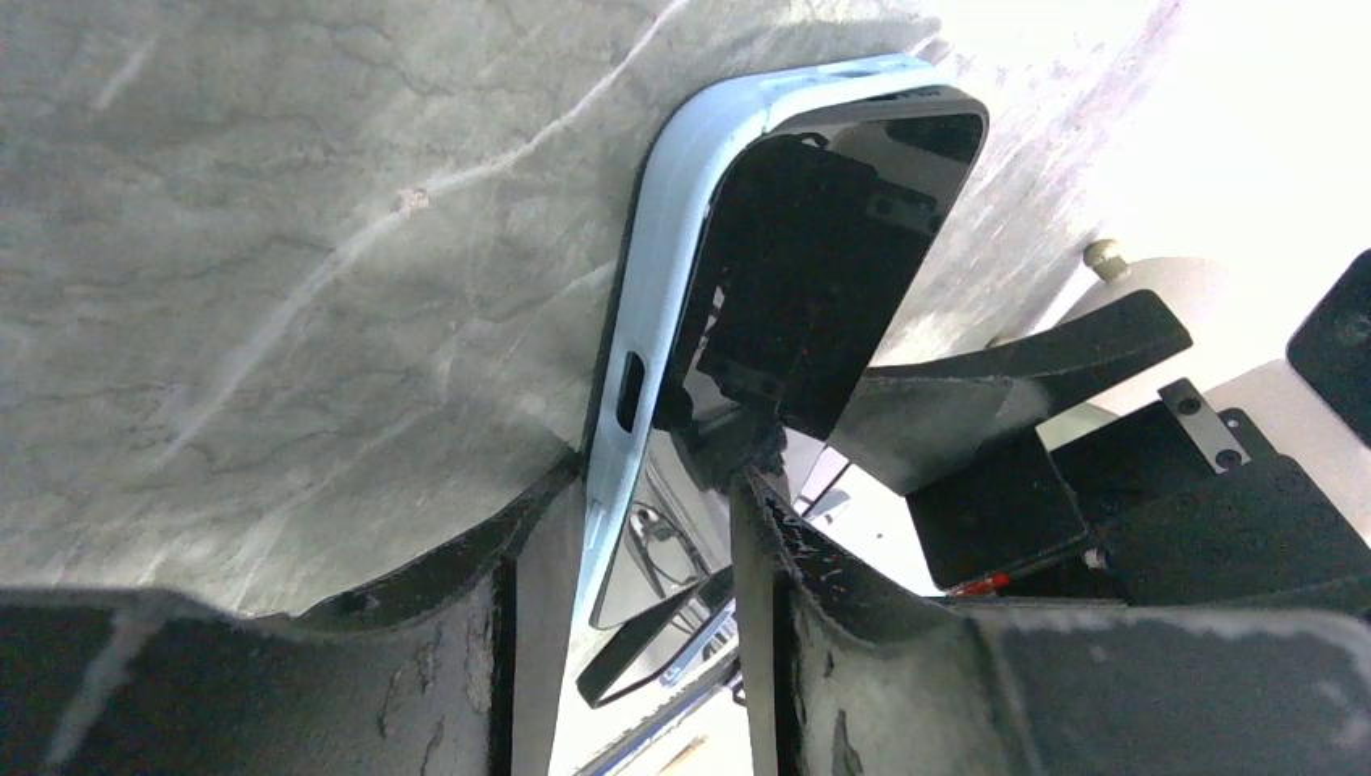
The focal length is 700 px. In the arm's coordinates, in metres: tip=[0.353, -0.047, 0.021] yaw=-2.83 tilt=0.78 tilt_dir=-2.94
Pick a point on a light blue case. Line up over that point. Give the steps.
Light blue case: at (739, 109)
Going straight down, the gripper lands at: (654, 473)
Gap right in the picture: about 0.022 m
Gap up in the picture: about 0.075 m
Picture right, in the arm's axes = (cos(yaw), sin(yaw)) = (cos(-2.83), sin(-2.83)) = (-0.952, -0.307)
Picture up, in the arm's axes = (-sin(yaw), cos(yaw)) = (0.307, -0.952)
Move = gap right * picture right + gap up * picture up = 0.022 * (-0.952, -0.307) + 0.075 * (0.307, -0.952) = (0.002, -0.078) m
Target = tip + move = (0.353, -0.047) + (0.002, -0.078) = (0.355, -0.125) m
Length of the move = sqrt(0.002^2 + (-0.078)^2) = 0.078 m
Already lined up (within 0.02 m)? 0.078 >= 0.02, so no
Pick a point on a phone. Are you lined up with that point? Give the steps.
Phone: at (788, 149)
Going straight down, the gripper lands at: (654, 473)
Gap right in the picture: about 0.029 m
Gap up in the picture: about 0.067 m
Picture right, in the arm's axes = (cos(yaw), sin(yaw)) = (cos(-2.83), sin(-2.83)) = (-0.952, -0.307)
Picture up, in the arm's axes = (-sin(yaw), cos(yaw)) = (0.307, -0.952)
Move = gap right * picture right + gap up * picture up = 0.029 * (-0.952, -0.307) + 0.067 * (0.307, -0.952) = (-0.007, -0.073) m
Target = tip + move = (0.353, -0.047) + (-0.007, -0.073) = (0.346, -0.120) m
Length of the move = sqrt((-0.007)^2 + (-0.073)^2) = 0.073 m
Lined up (within 0.02 m)? 0.073 >= 0.02, so no
